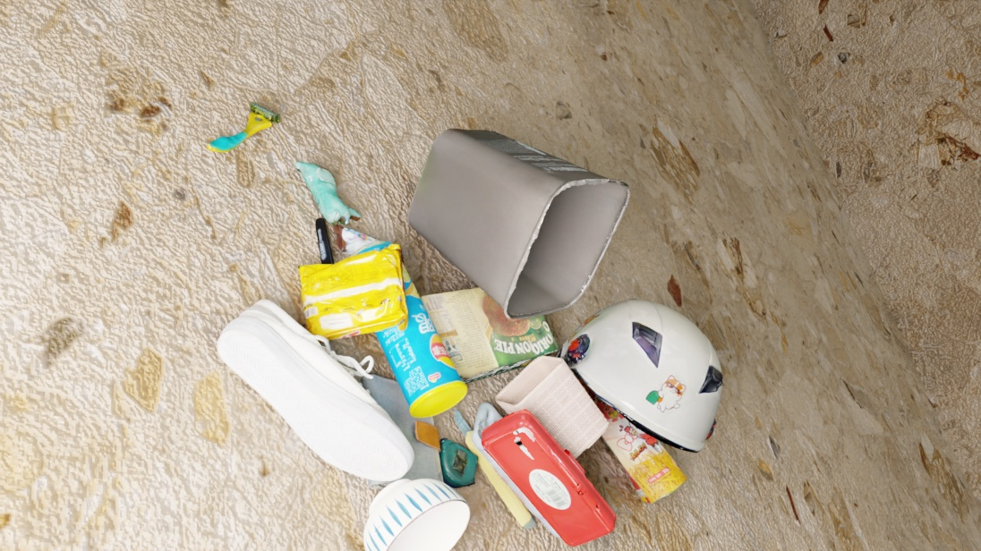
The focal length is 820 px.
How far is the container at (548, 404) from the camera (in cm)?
106.9
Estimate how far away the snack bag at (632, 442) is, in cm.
124.0
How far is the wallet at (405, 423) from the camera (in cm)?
94.7
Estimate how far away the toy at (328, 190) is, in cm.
104.3
